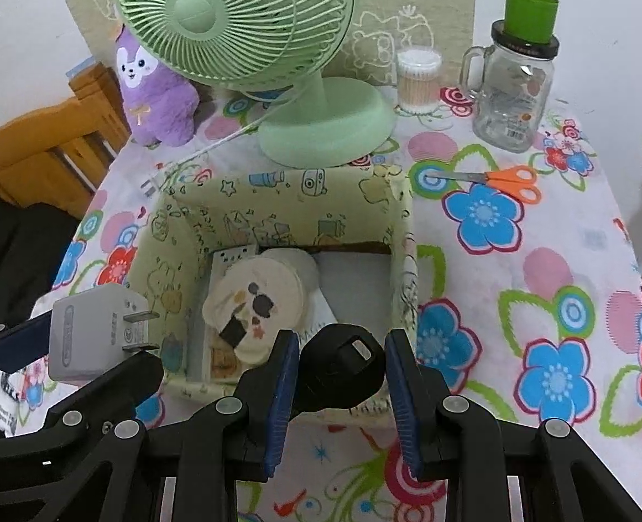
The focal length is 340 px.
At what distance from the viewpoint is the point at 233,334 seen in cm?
24.1

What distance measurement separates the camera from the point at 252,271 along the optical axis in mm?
256

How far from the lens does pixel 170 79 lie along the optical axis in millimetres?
379

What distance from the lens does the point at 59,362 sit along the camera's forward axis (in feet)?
0.357

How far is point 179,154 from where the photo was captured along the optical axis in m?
0.442

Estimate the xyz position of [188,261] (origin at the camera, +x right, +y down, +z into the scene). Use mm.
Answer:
(-116, 1, 282)

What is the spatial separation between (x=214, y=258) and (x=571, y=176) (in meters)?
0.394

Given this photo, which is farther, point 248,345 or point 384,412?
point 248,345

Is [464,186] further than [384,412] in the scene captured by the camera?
Yes

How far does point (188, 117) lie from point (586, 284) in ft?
1.723

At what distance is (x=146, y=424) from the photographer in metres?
0.256

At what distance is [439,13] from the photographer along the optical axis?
0.328 m

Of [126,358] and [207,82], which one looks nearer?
[126,358]

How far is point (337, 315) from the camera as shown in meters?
0.273

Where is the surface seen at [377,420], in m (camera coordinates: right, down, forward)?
(0.027, 0.080, 0.155)

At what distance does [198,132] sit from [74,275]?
0.270m

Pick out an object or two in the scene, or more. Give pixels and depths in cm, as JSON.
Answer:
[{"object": "pale yellow cartoon-print storage box", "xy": [402, 263], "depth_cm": 19.2}, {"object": "round cream-coloured disc", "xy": [255, 305], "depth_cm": 24.5}, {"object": "round table", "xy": [537, 274], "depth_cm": 26.0}]

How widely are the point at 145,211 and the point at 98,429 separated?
366mm
